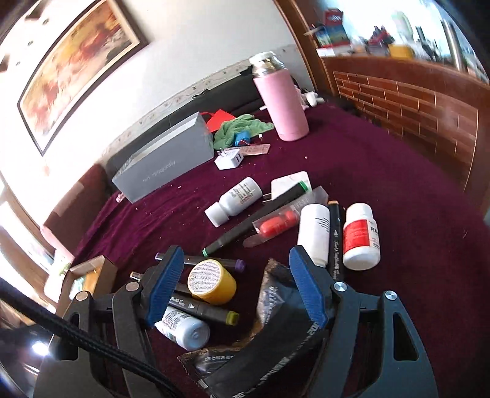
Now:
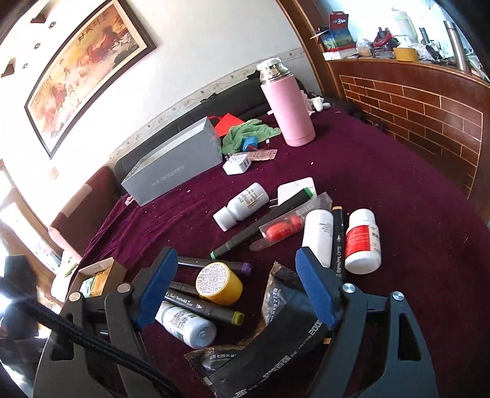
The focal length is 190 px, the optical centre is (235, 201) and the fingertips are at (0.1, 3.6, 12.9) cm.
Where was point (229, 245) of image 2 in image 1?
[221, 241]
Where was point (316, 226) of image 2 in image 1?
[312, 221]
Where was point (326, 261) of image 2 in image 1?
[323, 257]
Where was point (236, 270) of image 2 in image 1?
[229, 267]
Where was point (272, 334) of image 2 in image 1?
[268, 335]
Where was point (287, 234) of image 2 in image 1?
[281, 229]
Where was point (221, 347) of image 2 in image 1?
[215, 348]
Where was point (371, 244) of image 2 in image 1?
[371, 239]
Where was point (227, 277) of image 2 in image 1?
[220, 275]
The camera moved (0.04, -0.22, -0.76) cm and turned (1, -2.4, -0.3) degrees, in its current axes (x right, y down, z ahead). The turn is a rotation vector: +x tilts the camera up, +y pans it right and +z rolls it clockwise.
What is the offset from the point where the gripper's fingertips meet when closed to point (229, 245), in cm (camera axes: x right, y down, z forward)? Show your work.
Match in image 1: (221, 241)
Lens distortion: small
Corrected for the turn = (221, 241) rotated by (-1, 2.4, 0.3) degrees = (229, 244)
Disparity in y = 244 − 245 = -1 px, too small to triangulate
Estimated depth ≈ 22.6 cm
Right of the camera = (x − centre x) × depth / focal length = (229 − 235) × 22.6 / 190 = -0.7 cm
Down from the camera = (y − centre y) × depth / focal length = (245 − 201) × 22.6 / 190 = 5.2 cm
From the fingertips = (right, down, depth) − fingertips = (-0.7, 5.2, 22.6) − (0.1, 3.6, 12.9) = (-0.8, 1.6, 9.7) cm
Would the fingertips close on that exact spot? no
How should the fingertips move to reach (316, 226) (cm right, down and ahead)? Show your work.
Match in image 1: (312, 221)
Lens distortion: small
Corrected for the turn = (312, 221) rotated by (-1, 2.4, 0.3) degrees = (321, 225)
Disparity in x = 321 − 316 = 5 px, too small to triangulate
Estimated depth ≈ 16.7 cm
Right of the camera ≈ 7.7 cm
Down from the camera ≈ 2.4 cm
From the fingertips = (right, down, depth) − fingertips = (7.7, 2.4, 16.7) − (0.1, 3.6, 12.9) = (7.6, -1.2, 3.8) cm
Would the fingertips close on that exact spot? no
